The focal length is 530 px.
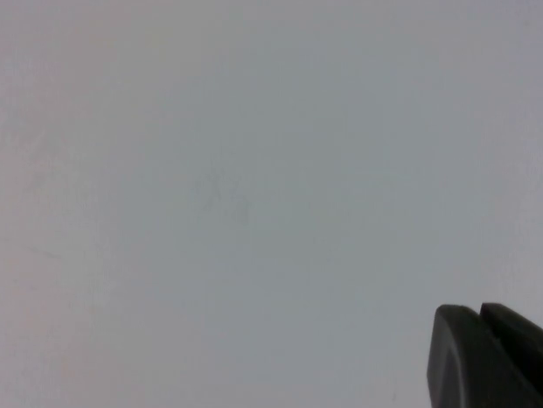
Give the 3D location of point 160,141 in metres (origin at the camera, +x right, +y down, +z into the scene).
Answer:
(-0.084, -0.047, 0.398)

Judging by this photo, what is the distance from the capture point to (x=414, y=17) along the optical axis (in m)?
0.396

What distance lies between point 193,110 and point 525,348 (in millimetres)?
337

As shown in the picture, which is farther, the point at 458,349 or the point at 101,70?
the point at 101,70

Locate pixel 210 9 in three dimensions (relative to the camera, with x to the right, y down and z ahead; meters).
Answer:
(-0.045, -0.144, 0.395)

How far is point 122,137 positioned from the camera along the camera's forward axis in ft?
1.306

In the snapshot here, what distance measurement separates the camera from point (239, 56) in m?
0.396

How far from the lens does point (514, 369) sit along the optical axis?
8.3cm

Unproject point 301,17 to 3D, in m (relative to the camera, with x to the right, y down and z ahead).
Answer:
(0.022, -0.139, 0.396)

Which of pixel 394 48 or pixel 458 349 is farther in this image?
pixel 394 48

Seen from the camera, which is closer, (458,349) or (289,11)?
(458,349)

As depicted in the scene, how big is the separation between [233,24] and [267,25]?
25 millimetres

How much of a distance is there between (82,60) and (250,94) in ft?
0.415

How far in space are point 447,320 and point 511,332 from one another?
1.2 cm

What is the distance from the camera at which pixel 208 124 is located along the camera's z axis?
0.398m

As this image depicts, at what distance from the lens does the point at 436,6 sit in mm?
395

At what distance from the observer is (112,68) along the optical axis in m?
0.396

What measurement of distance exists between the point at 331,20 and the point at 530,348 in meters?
0.345

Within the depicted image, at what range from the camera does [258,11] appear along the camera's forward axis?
1.297ft

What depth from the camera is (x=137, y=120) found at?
1.304ft

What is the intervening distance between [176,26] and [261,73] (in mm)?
72
